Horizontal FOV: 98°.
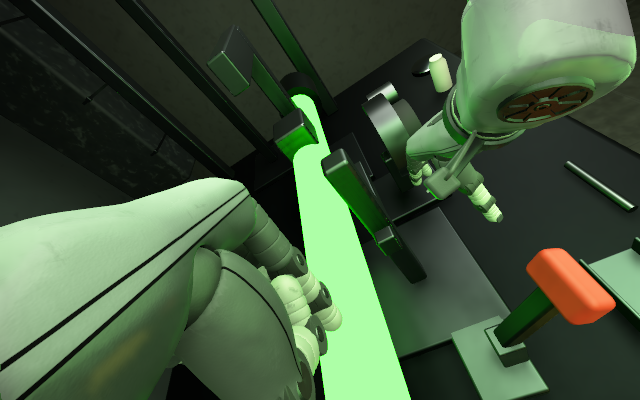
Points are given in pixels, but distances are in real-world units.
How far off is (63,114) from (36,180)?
20.01 inches

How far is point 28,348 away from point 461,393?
54.9 cm

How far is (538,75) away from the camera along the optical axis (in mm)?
139

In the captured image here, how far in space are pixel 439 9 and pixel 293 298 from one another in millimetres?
2671

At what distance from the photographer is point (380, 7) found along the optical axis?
2072mm

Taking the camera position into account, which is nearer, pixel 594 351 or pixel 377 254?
pixel 594 351

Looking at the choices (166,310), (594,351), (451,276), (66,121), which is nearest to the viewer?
(166,310)

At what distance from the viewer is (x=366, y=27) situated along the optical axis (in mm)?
2145

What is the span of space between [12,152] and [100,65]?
1.086 metres

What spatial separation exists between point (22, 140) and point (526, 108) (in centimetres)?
230.5

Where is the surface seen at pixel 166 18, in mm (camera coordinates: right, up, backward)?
(-1054, 1246, -1929)

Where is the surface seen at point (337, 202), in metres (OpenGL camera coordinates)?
(0.033, -0.005, -0.534)

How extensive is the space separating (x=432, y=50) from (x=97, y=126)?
5.145 feet

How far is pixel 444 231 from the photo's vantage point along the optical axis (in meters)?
0.584

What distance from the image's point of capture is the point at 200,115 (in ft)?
7.874

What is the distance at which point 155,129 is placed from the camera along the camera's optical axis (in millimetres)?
1595

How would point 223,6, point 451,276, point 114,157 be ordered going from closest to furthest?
point 451,276 → point 114,157 → point 223,6

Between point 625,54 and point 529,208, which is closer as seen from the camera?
point 625,54

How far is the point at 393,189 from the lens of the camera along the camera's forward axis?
73.1cm

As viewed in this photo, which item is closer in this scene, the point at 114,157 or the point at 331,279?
the point at 331,279

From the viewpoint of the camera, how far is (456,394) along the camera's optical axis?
1.432 ft

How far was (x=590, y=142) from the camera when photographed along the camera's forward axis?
1.823 ft

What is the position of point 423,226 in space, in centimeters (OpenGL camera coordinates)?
(22.7, -5.8, -61.7)
